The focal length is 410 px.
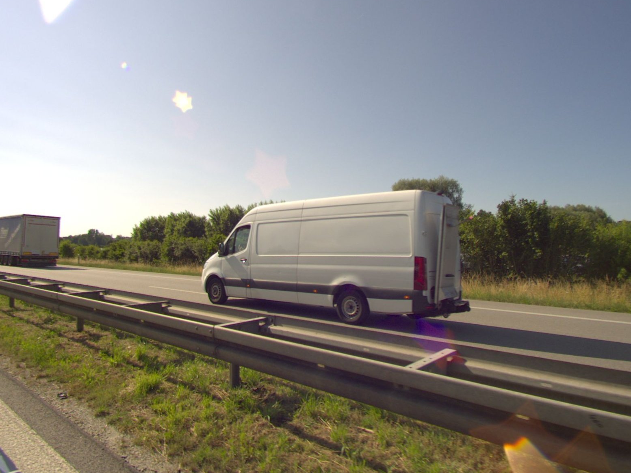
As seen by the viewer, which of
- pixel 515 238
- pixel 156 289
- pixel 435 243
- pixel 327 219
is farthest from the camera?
pixel 156 289

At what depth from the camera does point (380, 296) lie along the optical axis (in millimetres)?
7550

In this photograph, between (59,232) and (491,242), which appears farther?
(59,232)

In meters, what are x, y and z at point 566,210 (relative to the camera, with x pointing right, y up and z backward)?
(3.57, 0.36, -5.93)

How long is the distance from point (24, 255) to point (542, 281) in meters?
33.7

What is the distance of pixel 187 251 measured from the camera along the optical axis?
142ft

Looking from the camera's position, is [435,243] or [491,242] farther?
[435,243]

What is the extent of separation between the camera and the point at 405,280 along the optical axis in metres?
7.23

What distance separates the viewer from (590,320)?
5698mm

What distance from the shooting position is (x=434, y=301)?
6861 millimetres

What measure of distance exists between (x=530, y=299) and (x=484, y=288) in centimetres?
63

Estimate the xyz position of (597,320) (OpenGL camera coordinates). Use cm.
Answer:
(389, -113, -577)

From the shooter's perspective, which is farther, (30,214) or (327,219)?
(30,214)

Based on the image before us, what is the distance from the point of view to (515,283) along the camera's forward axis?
20.2 ft

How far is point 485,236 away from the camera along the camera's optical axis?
21.4 feet

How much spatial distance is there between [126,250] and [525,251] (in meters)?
54.5

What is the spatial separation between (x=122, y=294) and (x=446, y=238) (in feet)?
34.5

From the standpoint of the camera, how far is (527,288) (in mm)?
6072

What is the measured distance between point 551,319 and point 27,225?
33861mm

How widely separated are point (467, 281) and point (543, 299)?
1079 mm

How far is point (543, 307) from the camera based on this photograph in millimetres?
5961

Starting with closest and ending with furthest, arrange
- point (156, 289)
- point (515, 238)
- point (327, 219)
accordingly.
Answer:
1. point (515, 238)
2. point (327, 219)
3. point (156, 289)

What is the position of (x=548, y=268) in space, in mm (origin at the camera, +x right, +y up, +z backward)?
(3328, -454, -5939)
